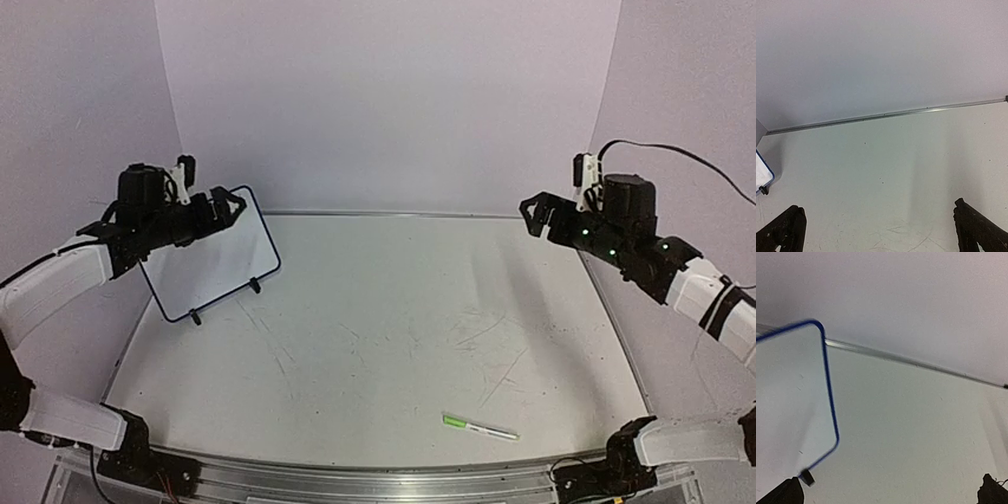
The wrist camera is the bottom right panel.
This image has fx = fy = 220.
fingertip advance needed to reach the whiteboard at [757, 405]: 4.1 inches
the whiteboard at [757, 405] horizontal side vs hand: left
